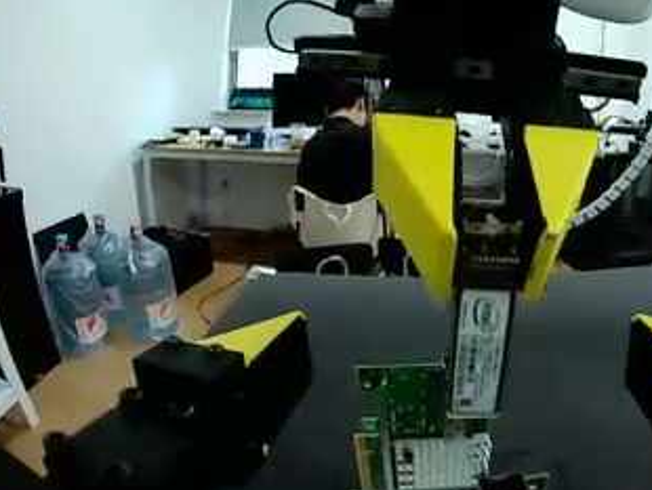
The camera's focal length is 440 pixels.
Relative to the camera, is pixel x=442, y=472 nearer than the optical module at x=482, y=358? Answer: Nope.
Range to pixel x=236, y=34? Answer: ~3.070 m.
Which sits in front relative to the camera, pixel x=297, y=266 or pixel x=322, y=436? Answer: Pixel x=322, y=436.
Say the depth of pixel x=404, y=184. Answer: ~0.098 m.
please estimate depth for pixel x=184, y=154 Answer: ~2.509 m.
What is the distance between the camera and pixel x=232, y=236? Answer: ~3.301 m.
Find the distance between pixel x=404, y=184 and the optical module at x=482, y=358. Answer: ~0.046 m.
